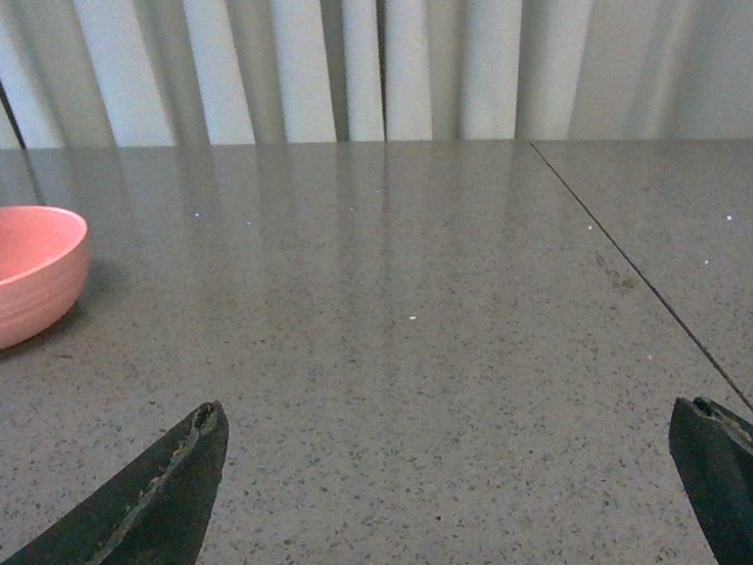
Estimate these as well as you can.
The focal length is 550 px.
Before grasping the bowl located at 19,259, does the gripper need to go left?
A) Yes
B) No
Answer:
A
how far forward along the approach axis is the bowl located at 19,259 relative to the finger tips
A) 58.7 cm
B) 12.6 cm
C) 27.2 cm
Answer:
C
